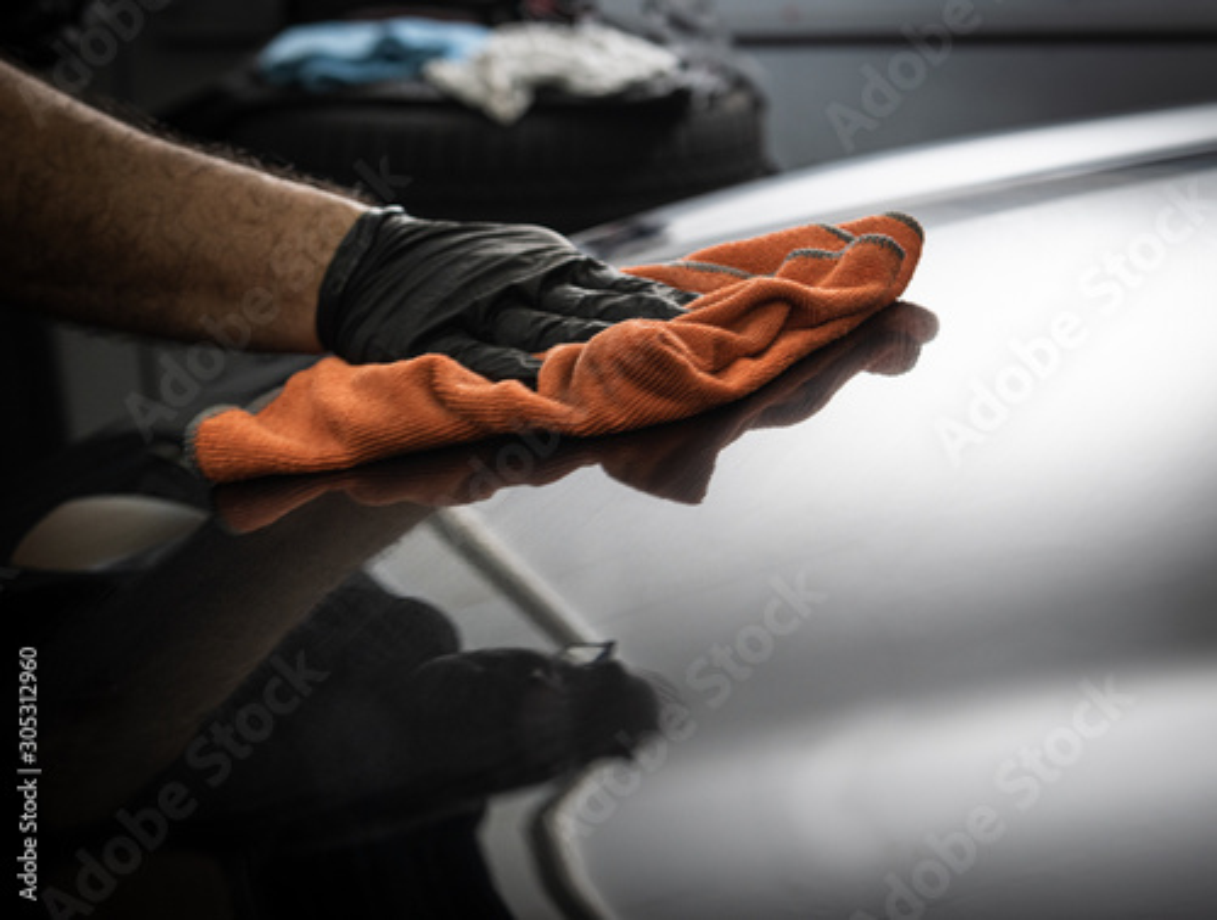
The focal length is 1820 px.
farther object (the folded cloth near x=587, y=376 | the white cloth near x=548, y=66) - The white cloth
distance from camera to the black glove near x=473, y=295 - 0.93 m
the folded cloth near x=587, y=376 tip-to-tip length - 0.36 m
depth to the blue fabric near x=363, y=52 - 1.93 m
